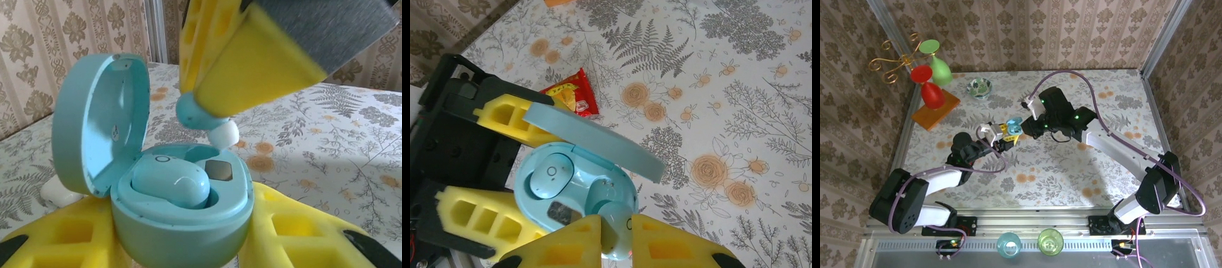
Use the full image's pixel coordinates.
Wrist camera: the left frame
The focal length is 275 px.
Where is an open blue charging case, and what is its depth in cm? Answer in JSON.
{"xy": [99, 126], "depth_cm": 8.3}
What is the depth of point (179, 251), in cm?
6.0
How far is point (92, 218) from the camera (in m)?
0.067
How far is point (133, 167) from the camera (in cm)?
8.2
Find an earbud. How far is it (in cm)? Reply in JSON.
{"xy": [199, 116], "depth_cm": 10.0}
